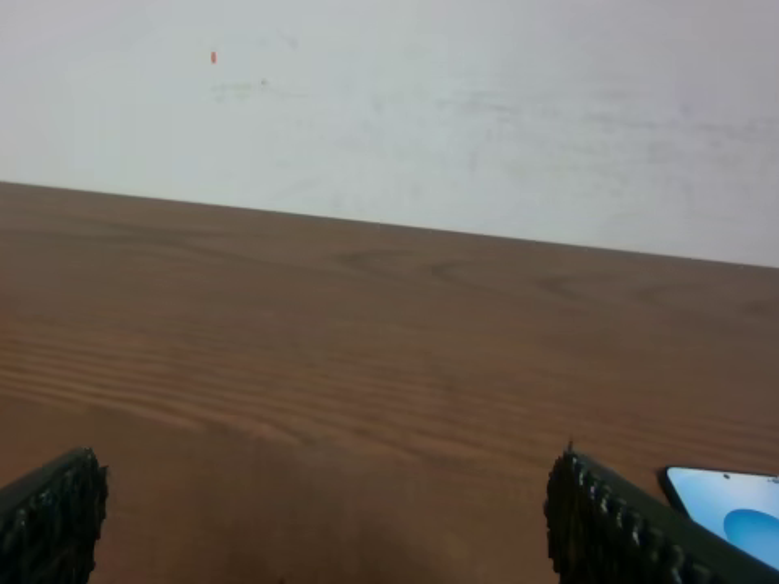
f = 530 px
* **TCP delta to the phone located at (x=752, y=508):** 23.7 centimeters right, 16.6 centimeters down and 14.0 centimeters forward
